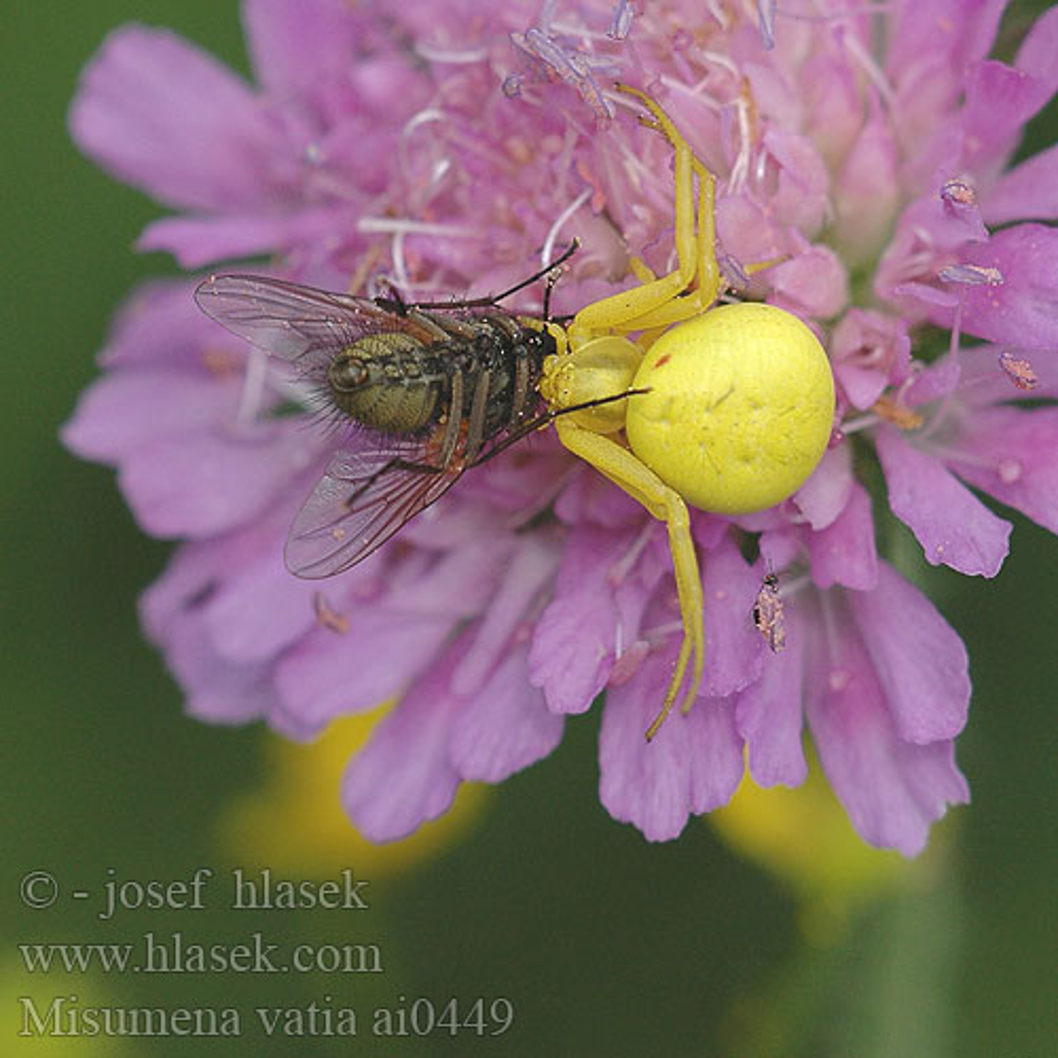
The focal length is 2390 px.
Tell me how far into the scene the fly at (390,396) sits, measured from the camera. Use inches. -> Depth: 2.9 inches.
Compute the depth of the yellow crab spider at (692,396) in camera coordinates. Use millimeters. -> About 73 millimeters.
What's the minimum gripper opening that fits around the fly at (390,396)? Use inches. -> About 0.3 inches.
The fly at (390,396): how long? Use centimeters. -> It measures roughly 1.2 centimeters.
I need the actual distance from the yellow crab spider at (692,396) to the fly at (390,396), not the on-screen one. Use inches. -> About 0.4 inches.
